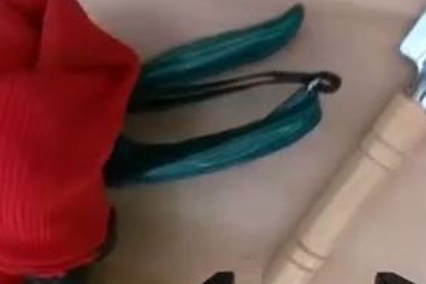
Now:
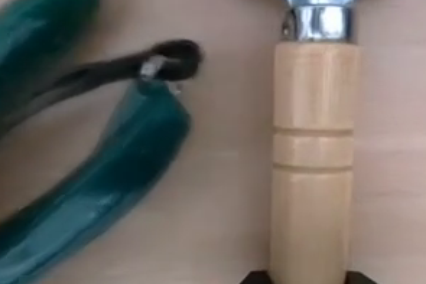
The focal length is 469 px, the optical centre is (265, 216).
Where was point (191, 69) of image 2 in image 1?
[332, 89]
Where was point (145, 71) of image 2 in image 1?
[311, 84]
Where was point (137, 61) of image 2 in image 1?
[307, 77]
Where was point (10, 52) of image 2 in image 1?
[243, 52]
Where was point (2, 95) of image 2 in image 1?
[227, 71]
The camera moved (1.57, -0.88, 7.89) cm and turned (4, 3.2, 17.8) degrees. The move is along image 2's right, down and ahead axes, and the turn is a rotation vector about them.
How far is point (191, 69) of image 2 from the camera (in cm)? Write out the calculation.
In image 1: (332, 89)
Lens distortion: small
Corrected for the turn = (332, 89) rotated by (-4, -3.2, -17.8) degrees = (269, 113)
Parallax in x = 269 - 191 = 78 px
Pixels from centre = 269 - 265 = 4 px
Depth = (focal length * move right - pixels from centre * move ahead) / parallax = (469 * 1.57 - 4 * 7.89) / 78 = (736.33 - 31.56) / 78 = 704.77 / 78 = 9.0 cm
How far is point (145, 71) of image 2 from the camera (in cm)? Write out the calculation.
In image 1: (311, 84)
Lens distortion: small
Corrected for the turn = (311, 84) rotated by (-4, -3.2, -17.8) degrees = (248, 115)
Parallax in x = 248 - 145 = 103 px
Pixels from centre = 248 - 265 = -17 px
Depth = (focal length * move right - pixels from centre * move ahead) / parallax = (469 * 1.57 - (-17) * 7.89) / 103 = (736.33 - (-134.13)) / 103 = 870.46 / 103 = 8.5 cm
